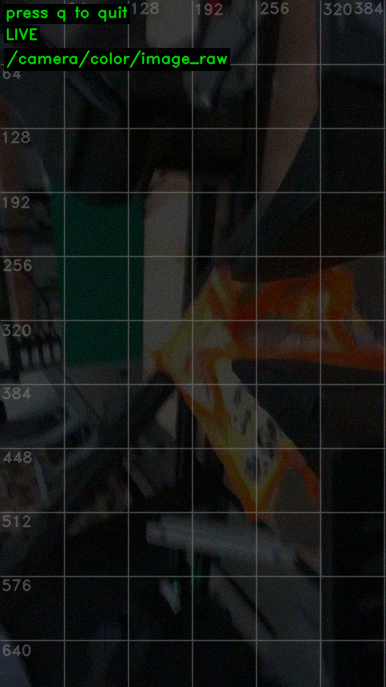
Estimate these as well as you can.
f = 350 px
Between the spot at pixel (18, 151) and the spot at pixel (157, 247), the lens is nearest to the spot at pixel (157, 247).
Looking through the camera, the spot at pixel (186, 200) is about 37.3 cm away.
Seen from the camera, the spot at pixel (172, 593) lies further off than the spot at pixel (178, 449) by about 6.9 cm.
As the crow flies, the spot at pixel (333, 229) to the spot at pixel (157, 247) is 38.3 cm.
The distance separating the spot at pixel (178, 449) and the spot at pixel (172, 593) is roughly 24.5 cm.
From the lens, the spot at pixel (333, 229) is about 7.3 cm away.
